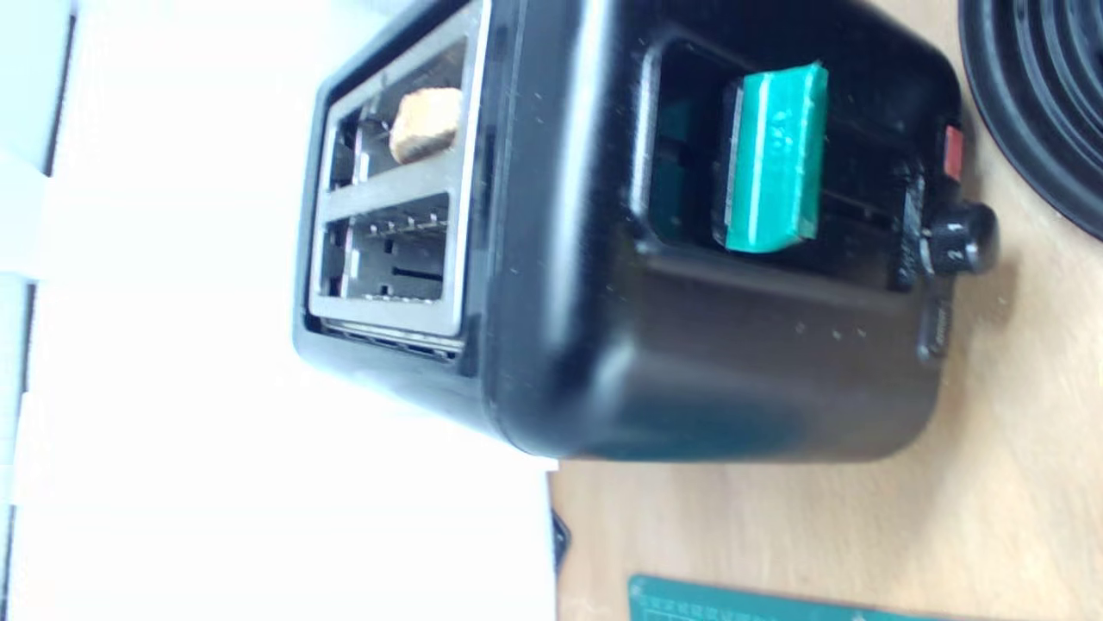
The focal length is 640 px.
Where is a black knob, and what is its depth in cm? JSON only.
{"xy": [960, 238], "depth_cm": 27.6}
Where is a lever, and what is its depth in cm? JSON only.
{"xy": [770, 159], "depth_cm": 19.2}
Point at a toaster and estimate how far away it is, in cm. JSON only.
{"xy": [689, 346], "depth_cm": 20.1}
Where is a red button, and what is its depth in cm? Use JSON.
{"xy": [953, 152], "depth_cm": 29.3}
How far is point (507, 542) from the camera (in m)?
0.521
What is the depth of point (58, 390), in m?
0.352
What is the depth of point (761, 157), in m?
0.194
